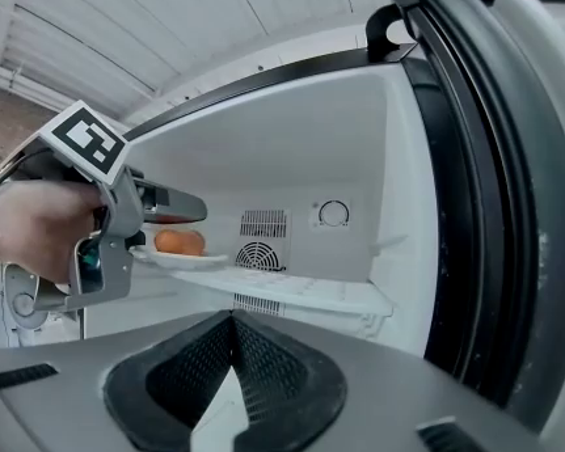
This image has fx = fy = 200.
- What's the distance to the round dial located at (333, 215) from the camera position?
A) 0.94 meters
B) 0.31 meters
C) 0.54 meters
D) 1.63 meters
- B
- What's the distance to the point at (380, 254) from the camera position?
A) 1.51 meters
B) 0.37 meters
C) 0.75 meters
D) 0.18 meters
- D
- What's the distance to the point at (404, 105) from the camera position?
A) 0.16 meters
B) 0.10 meters
- B
- What's the distance to the point at (289, 98) from the camera position?
A) 0.14 meters
B) 0.25 meters
- A
- What's the distance to the point at (252, 246) from the camera position?
A) 0.34 meters
B) 0.19 meters
C) 0.11 meters
D) 0.06 meters
- A
- What's the distance to the point at (143, 273) from the camera position?
A) 0.47 meters
B) 0.29 meters
C) 0.76 meters
- B
